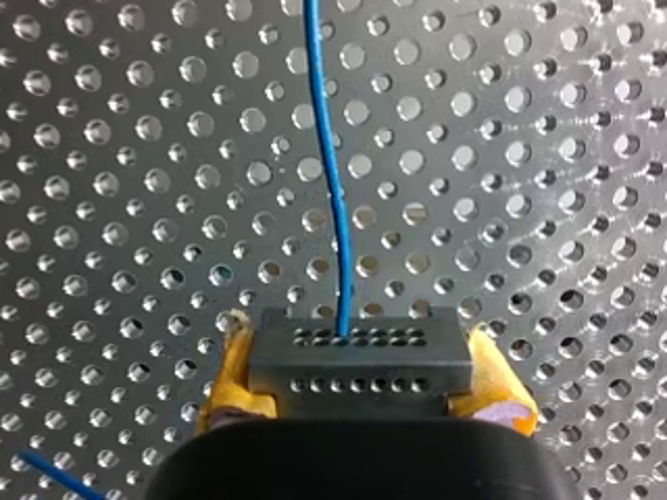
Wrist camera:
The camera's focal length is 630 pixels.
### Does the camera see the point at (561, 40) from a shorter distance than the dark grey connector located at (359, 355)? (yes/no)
no

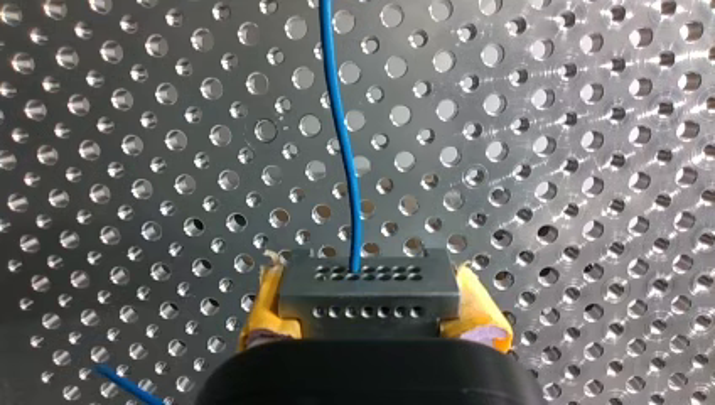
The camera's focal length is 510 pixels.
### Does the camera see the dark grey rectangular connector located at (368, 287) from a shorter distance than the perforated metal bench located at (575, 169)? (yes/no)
yes

